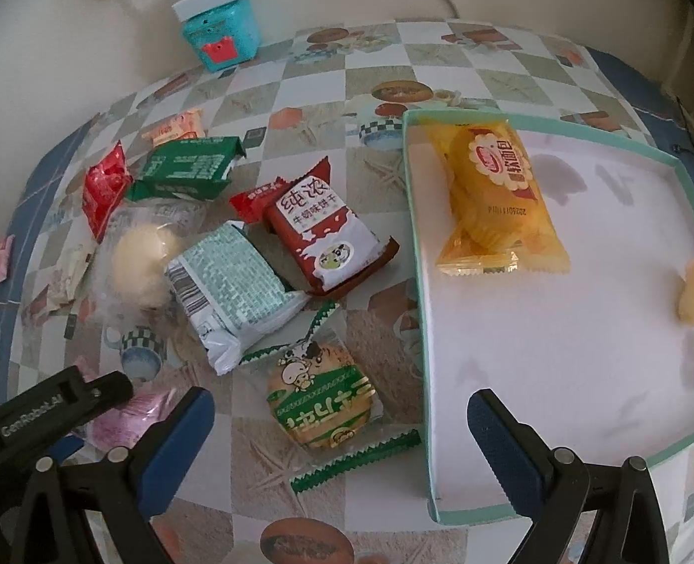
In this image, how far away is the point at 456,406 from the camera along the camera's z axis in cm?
13.8

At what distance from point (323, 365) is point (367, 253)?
2.31 inches

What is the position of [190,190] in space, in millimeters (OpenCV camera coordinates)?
(-99, -60, 171)

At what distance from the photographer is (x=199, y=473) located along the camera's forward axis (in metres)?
0.143

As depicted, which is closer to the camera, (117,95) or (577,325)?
(577,325)

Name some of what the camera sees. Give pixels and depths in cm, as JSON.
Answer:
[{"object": "round biscuit pack", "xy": [323, 400], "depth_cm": 13.2}, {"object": "yellow bread packet", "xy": [493, 198], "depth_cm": 12.9}]

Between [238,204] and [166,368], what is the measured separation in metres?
0.117

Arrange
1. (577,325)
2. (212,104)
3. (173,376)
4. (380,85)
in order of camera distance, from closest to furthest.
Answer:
(577,325)
(173,376)
(380,85)
(212,104)

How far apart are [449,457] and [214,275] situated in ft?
0.504

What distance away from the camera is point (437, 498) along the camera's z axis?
0.122 m

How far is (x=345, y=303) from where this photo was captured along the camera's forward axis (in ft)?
0.556

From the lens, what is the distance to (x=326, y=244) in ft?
0.510

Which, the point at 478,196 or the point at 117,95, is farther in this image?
the point at 117,95

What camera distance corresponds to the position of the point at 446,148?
15.4cm

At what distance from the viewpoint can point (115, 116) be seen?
0.334m

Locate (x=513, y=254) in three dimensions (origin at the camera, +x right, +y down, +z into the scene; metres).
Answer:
(0.085, -0.015, 0.140)

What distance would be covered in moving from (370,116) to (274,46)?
0.760 feet

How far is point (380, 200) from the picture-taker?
191 mm
